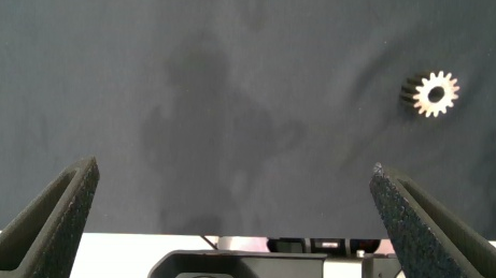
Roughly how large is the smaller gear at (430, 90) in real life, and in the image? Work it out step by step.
Physical size ≈ 4.6 cm
Edge pixels: (413, 77), (452, 107)
Size in pixels = √((452 − 413)² + (107 − 77)²) = 49 px
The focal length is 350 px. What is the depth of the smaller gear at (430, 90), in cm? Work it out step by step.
Depth = focal length × physical size ÷ size in pixels = 350 × 4.6 ÷ 49 = 32.9 cm
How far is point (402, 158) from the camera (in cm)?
37.0
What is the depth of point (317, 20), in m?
0.325
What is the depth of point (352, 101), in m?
0.350
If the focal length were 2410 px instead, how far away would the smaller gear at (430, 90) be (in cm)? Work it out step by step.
Depth = focal length × physical size ÷ size in pixels = 2410 × 4.6 ÷ 49 = 226.2 cm
